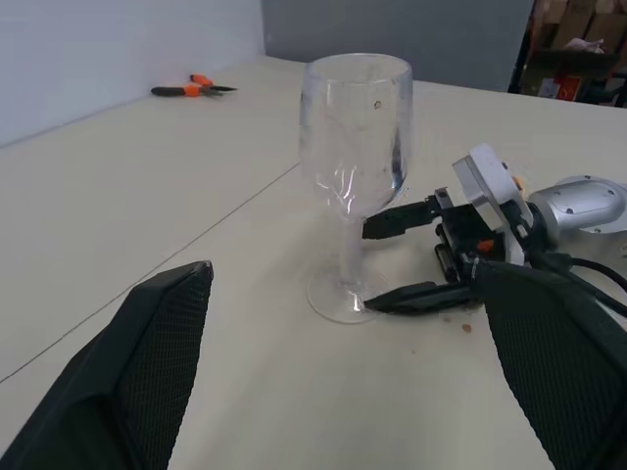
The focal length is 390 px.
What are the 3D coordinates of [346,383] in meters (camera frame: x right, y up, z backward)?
(0.021, -0.093, -0.246)

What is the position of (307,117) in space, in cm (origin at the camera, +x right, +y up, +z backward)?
(-0.4, 6.9, -22.0)

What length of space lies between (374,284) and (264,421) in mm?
138

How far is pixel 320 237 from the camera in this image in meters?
0.360

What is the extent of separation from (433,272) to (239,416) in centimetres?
19.1

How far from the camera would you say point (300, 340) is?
0.890 feet

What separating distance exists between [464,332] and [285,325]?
5.10 inches

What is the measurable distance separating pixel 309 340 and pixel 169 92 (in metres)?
0.580

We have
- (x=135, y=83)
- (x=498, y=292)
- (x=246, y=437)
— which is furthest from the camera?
(x=135, y=83)

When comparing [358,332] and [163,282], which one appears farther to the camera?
[358,332]

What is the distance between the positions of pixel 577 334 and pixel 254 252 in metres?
0.296

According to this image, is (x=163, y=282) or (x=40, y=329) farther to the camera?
(x=40, y=329)

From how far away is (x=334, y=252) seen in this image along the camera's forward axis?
34.4cm

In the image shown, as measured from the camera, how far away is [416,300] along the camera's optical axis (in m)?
0.278

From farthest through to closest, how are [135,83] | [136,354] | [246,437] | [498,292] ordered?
[135,83], [246,437], [498,292], [136,354]

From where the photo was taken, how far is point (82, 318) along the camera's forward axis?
28.8 centimetres

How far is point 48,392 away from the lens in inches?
2.32

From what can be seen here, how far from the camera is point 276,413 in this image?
22.9 cm

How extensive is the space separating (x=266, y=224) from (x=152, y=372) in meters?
0.314

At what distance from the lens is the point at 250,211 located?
39.5cm

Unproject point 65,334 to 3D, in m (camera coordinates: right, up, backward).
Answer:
(-0.181, -0.070, -0.277)

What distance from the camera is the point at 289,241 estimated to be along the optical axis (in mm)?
357

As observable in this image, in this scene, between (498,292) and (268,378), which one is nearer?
(498,292)
